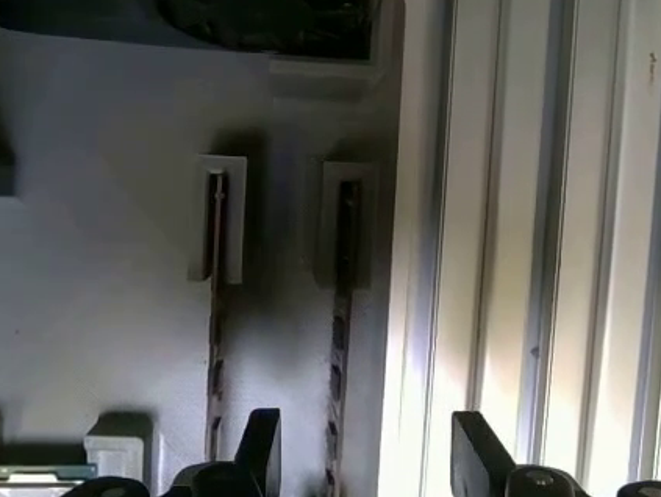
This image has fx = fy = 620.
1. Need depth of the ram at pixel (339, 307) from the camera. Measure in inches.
7.4 in
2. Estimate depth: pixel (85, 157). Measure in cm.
18.4 cm
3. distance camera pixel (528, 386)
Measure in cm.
20.6 cm
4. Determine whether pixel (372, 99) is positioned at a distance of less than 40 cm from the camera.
yes
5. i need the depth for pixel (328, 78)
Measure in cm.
18.6 cm
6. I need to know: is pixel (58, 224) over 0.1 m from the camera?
yes
